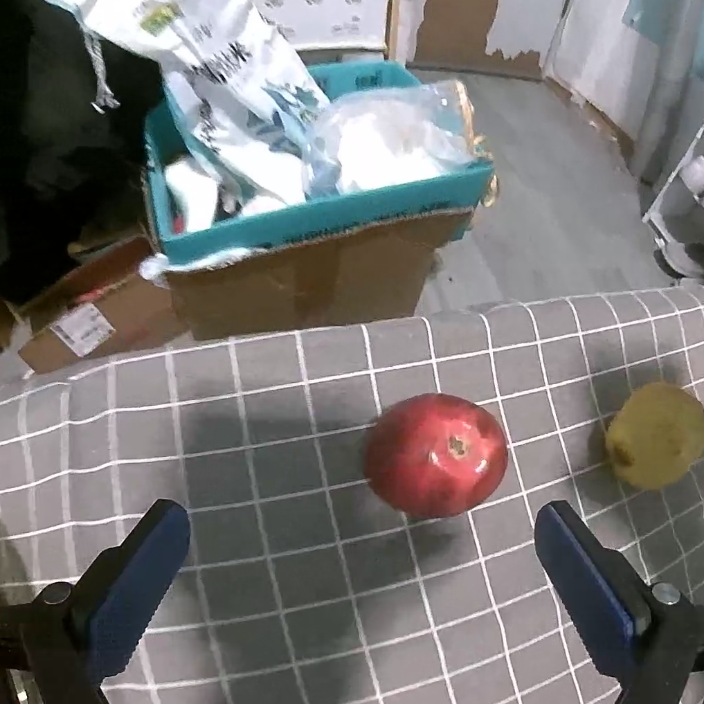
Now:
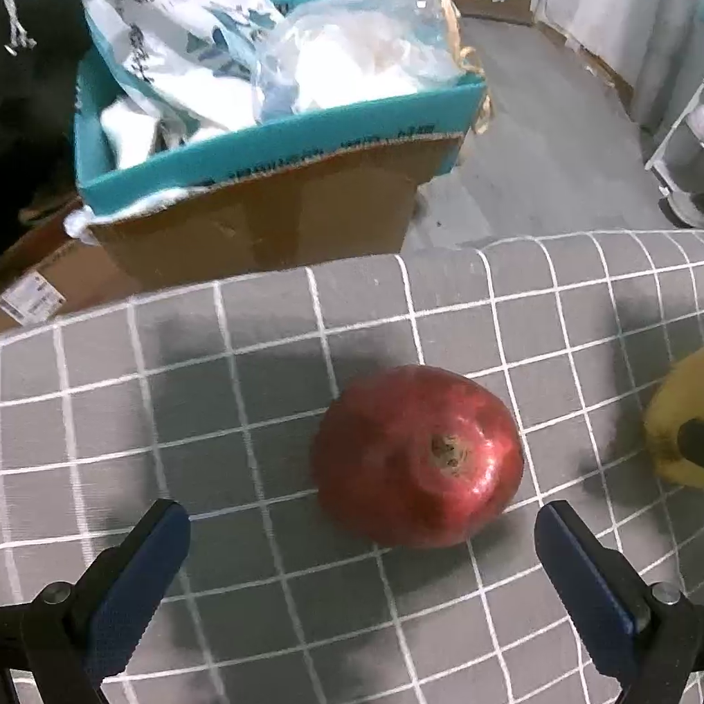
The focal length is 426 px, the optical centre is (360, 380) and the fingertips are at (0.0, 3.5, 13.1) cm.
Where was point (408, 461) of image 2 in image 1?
[433, 451]
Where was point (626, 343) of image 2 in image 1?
[593, 382]
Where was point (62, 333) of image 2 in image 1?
[173, 359]
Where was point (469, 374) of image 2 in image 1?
[473, 402]
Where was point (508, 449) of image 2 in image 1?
[497, 445]
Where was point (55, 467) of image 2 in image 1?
[166, 459]
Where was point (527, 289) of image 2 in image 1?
[516, 342]
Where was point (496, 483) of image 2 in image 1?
[489, 467]
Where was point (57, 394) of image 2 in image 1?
[167, 405]
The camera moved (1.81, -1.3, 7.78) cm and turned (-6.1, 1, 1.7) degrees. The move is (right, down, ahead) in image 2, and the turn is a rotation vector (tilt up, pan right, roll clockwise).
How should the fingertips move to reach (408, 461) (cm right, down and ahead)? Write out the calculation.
Match in image 1: (433, 451)
Lens distortion: small
Without the rotation = (433, 451) rotated by (6.1, -1, -1.7) degrees = (426, 403)
Disparity in y = 403 − 461 = -58 px
Pixels from centre = 403 − 380 = 23 px
Depth = (focal length × move down − pixels from centre × move ahead) / disparity = (426 × (-1.3) − 23 × 7.78) / (-58) = (-553.8 − 178.94) / (-58) = -732.74 / (-58) = 12.6 cm
Right of the camera = (x − centre x) × depth / focal length = (408 − 360) × 12.6 / 426 = 1.4 cm
Down from the camera = (y − centre y) × depth / focal length = (461 − 380) × 12.6 / 426 = 2.4 cm
Offset = (right, down, depth) − fingertips = (1.4, 2.4, 12.6) − (0.0, 3.5, 13.1) = (1.4, -1.1, -0.5) cm
Is that point where the fingertips would close? maybe
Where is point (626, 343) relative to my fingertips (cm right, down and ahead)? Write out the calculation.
Match in image 1: (593, 382)
Lens distortion: too large to triangulate
Depth ≈ 20.8 cm
Right of the camera ≈ 15.2 cm
Down from the camera ≈ -2.1 cm
Offset = (right, down, depth) − fingertips = (15.2, -2.1, 20.8) − (0.0, 3.5, 13.1) = (15.2, -5.6, 7.7) cm
Is that point where the fingertips would close? no
